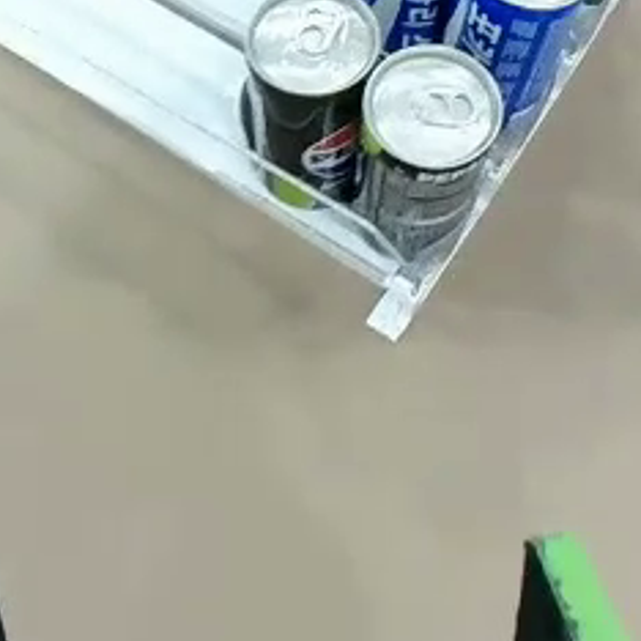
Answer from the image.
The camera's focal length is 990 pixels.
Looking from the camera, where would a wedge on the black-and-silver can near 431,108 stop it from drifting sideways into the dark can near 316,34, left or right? left
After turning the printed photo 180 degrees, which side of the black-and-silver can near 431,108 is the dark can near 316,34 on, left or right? right
